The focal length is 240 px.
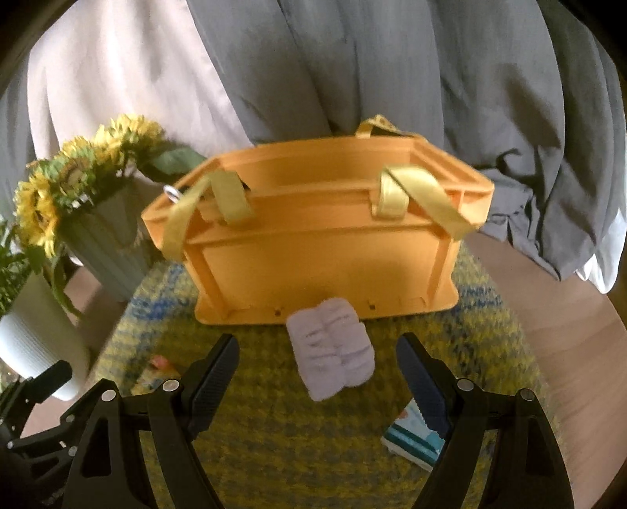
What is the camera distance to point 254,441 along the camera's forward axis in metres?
0.15

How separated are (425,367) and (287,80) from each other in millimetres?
332

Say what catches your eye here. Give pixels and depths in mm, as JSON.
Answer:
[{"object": "yellow-blue woven mat", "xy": [274, 431], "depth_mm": 158}, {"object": "orange storage basket", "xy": [321, 251], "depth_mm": 190}, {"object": "rolled lilac fluffy cloth", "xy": [331, 349], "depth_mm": 163}, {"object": "small teal-and-white pack", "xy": [414, 439], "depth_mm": 120}]

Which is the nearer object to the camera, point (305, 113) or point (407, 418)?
point (407, 418)

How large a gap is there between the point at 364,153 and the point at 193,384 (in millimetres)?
307

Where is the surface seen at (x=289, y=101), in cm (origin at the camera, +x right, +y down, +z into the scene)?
(-3.7, -22.3, 26.5)

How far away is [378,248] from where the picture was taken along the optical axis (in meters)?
0.19

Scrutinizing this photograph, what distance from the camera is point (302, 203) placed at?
15.4cm

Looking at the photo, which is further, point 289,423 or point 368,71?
point 368,71

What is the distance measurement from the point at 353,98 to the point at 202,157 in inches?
9.29

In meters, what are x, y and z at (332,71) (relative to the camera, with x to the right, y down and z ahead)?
(0.021, -0.259, 0.239)

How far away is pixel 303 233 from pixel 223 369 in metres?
0.12

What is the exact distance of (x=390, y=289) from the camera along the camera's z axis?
22.3 centimetres

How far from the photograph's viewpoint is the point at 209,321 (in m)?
0.23

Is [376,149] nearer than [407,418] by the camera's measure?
No

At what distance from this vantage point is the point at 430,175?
0.415ft

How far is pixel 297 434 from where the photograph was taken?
0.15m

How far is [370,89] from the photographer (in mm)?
248
